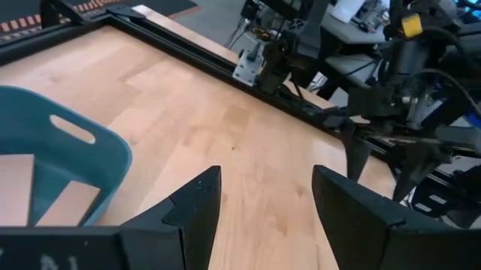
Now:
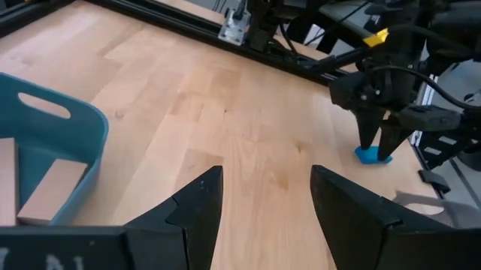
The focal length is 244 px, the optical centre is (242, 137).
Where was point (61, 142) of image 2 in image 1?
[78, 164]
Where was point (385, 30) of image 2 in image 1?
moved
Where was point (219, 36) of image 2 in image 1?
[233, 75]
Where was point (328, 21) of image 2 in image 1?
[334, 73]
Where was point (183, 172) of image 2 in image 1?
hidden
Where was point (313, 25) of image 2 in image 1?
[319, 73]
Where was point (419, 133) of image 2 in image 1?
[413, 189]
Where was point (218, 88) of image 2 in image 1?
[228, 124]
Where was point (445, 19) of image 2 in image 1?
moved
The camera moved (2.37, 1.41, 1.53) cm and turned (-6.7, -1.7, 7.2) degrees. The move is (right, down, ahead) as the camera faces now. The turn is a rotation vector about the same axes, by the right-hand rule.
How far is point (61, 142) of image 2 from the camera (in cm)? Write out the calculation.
Match in image 1: (78, 164)
Lens distortion: small
With the camera's turn undone = (78, 164) rotated by (6.7, 1.7, -7.2) degrees = (93, 154)
Disparity in x = 93 − 61 = 32 px
Pixels from centre = 93 − 242 = -149 px
Depth = (focal length × move right − pixels from centre × move ahead) / disparity = (244 × 2.37 − (-149) × 1.53) / 32 = (578.28 − (-227.97)) / 32 = 806.25 / 32 = 25.2 cm
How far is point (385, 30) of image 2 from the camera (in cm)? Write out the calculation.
Match in image 1: it moved, so can't triangulate
Estimated depth ≈ 29.8 cm
